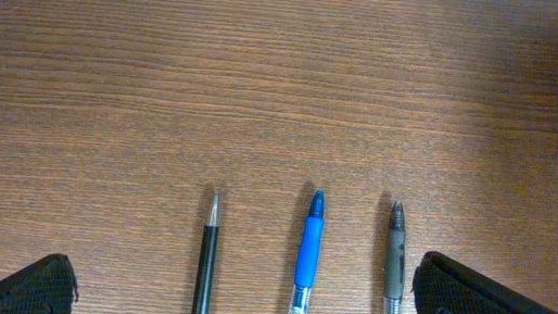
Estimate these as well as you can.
Measured at the fingertips, my distance to the blue pen is 12.2 cm.
The off-center distance of the glossy black plastic marker located at (207, 255) from the gripper centerline is 2.5 cm to the left.
From the look of it, the glossy black plastic marker located at (207, 255) is 21.1 cm from the camera.
